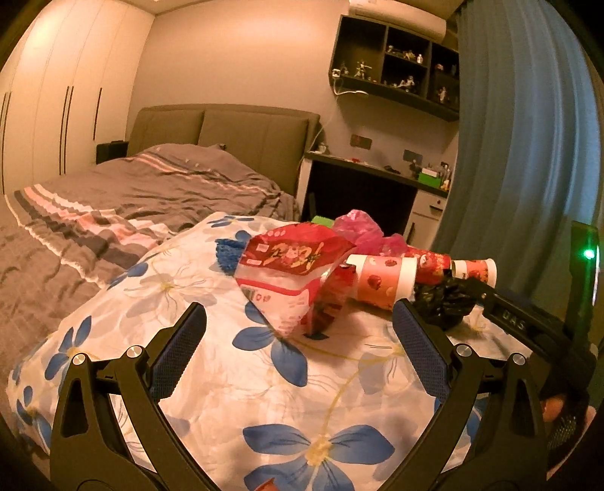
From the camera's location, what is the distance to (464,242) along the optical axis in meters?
0.95

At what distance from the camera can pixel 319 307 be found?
0.729 feet

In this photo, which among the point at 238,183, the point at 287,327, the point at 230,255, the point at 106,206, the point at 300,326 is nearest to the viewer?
the point at 287,327

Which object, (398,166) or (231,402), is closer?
(231,402)

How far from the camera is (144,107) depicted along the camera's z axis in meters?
1.75

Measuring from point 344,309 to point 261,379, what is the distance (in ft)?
0.41

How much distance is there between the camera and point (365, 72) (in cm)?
136.5

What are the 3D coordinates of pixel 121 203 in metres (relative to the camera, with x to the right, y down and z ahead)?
(-0.716, -0.148, 0.714)

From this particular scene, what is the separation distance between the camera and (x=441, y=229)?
3.948 feet

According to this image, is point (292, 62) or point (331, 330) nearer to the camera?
point (331, 330)

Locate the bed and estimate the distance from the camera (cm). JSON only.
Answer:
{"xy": [113, 196], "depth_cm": 77.8}

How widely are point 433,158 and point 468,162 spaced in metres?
0.72

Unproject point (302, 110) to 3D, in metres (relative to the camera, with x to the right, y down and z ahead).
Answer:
(0.021, -1.045, 1.636)

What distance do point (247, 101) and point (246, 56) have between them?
0.46 metres

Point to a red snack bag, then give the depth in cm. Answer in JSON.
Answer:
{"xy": [295, 275], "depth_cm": 21.8}

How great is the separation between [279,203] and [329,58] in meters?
1.33

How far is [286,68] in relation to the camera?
59.42 inches

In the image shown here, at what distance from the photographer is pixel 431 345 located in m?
0.07

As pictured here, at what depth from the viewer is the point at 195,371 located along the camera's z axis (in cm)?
15.1
